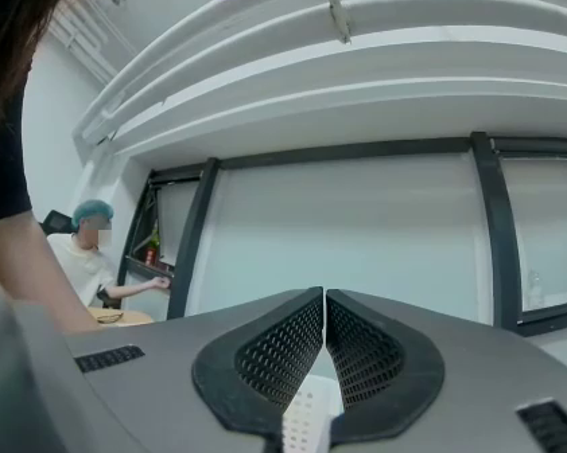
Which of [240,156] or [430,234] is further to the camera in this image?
[240,156]

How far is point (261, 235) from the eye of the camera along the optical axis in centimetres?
115.5

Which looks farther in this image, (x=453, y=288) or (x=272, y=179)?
(x=272, y=179)

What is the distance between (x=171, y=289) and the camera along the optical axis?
48.61 inches

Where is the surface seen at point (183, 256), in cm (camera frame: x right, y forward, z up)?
(-62.1, 126.7, -19.5)

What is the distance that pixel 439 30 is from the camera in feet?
1.463

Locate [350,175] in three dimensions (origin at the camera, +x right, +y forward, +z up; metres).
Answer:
(0.347, 0.988, 0.262)

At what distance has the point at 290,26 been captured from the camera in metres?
0.580

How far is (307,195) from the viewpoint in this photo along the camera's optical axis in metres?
1.080

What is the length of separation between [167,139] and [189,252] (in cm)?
81.1

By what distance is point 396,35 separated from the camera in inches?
20.96

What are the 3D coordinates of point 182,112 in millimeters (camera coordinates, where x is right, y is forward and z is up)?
(-722, 1219, 741)

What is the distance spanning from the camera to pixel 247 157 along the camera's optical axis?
50.50 inches

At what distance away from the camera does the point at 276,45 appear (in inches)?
26.32

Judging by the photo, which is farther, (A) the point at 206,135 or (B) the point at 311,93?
(A) the point at 206,135

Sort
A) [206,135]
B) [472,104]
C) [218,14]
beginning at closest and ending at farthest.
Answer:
1. [472,104]
2. [218,14]
3. [206,135]

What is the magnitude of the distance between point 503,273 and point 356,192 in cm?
75.6

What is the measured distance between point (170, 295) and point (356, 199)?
1.228 metres

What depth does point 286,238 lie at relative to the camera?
108.4 centimetres

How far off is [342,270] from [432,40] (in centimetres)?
110.8

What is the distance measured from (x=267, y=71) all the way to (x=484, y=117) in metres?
1.069

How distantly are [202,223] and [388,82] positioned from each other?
53.09 inches

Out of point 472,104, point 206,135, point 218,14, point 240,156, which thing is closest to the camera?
point 472,104
